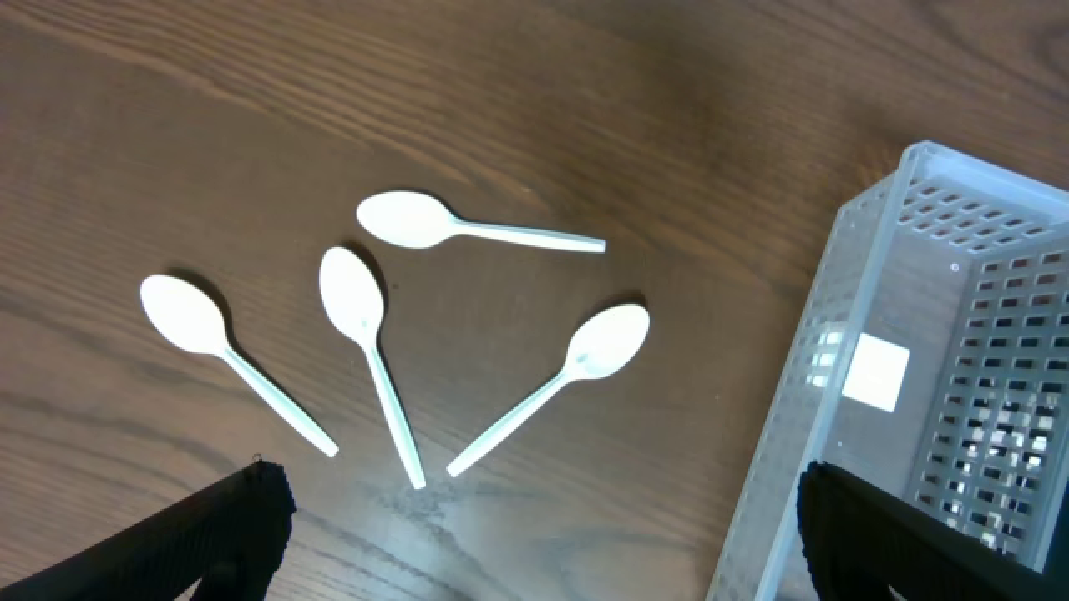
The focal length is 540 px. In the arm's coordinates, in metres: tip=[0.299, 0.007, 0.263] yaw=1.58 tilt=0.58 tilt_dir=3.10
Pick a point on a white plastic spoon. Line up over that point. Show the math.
White plastic spoon: at (351, 291)
Spot straight below the gripper: (522, 399)
Offset right in the picture ≈ -0.115 m
Offset up in the picture ≈ 0.071 m
Picture right, in the arm's axes = (cos(yaw), sin(yaw)) = (cos(1.58), sin(1.58)) = (-0.009, 1.000)
Picture up, in the arm's axes = (-sin(yaw), cos(yaw)) = (-1.000, -0.009)
Move = offset right × picture right + offset up × picture up = -0.115 × (-0.009, 1.000) + 0.071 × (-1.000, -0.009) = (-0.070, -0.116) m
Target = tip + move = (0.299, 0.007) + (-0.070, -0.116) = (0.229, -0.109) m
Length of the move = √((-0.070)² + (-0.116)²) = 0.135 m
Lined up already (within 0.02 m)? 0.135 ≥ 0.02, so no
